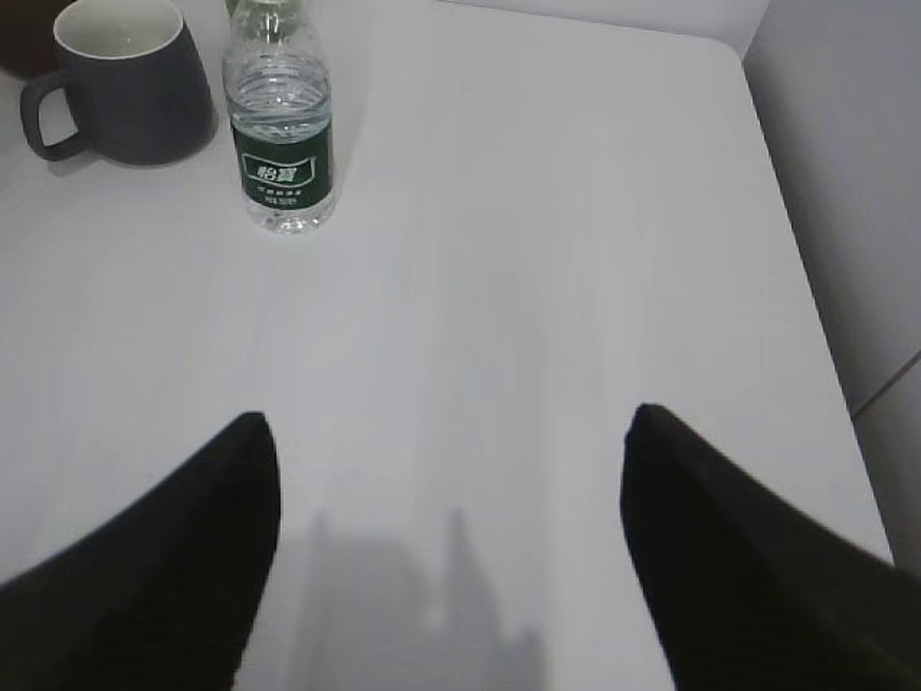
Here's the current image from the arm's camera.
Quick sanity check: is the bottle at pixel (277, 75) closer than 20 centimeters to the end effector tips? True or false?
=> False.
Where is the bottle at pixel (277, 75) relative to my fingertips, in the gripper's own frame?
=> 8.4 centimeters to the left / 3.7 centimeters up / 27.5 centimeters forward.
